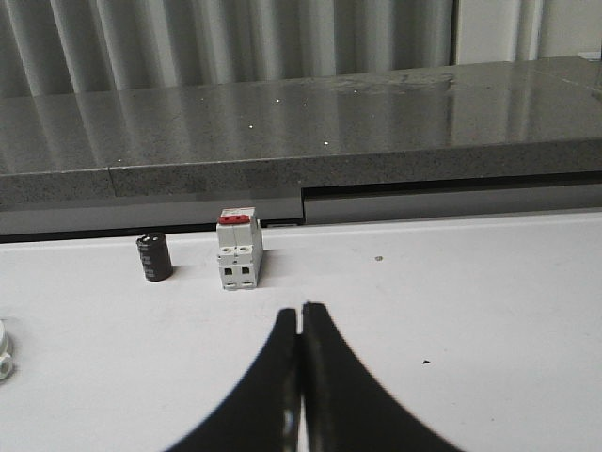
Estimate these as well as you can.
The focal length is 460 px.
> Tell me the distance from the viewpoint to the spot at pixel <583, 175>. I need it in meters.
0.566
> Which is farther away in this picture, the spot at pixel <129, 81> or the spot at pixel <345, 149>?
spot at pixel <129, 81>
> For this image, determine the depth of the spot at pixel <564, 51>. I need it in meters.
1.059
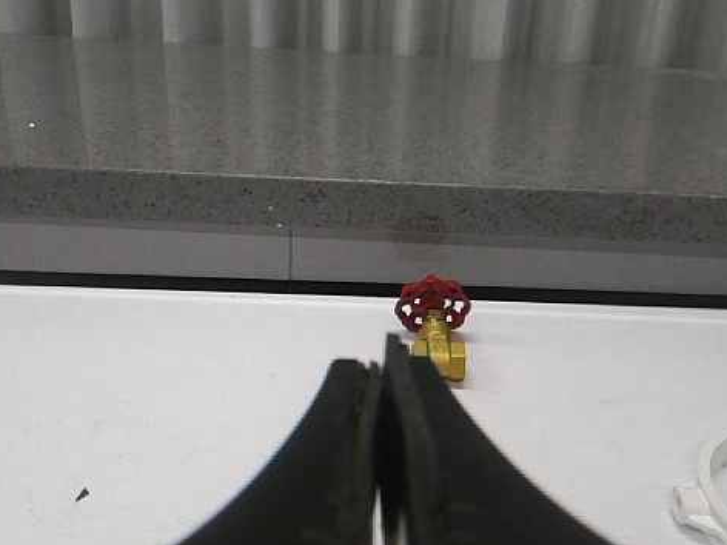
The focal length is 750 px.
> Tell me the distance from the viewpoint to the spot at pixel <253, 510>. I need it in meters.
0.077
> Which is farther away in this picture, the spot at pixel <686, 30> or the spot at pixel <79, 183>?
spot at pixel <686, 30>
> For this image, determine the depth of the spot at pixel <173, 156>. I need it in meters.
0.591
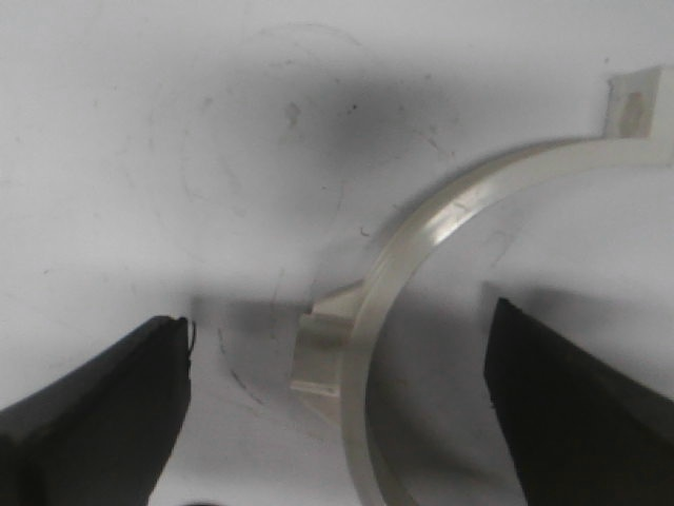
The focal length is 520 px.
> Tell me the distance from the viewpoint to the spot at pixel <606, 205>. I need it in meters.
0.128
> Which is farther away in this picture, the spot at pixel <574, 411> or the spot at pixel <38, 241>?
spot at pixel <38, 241>
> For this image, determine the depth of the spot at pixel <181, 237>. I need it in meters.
0.133
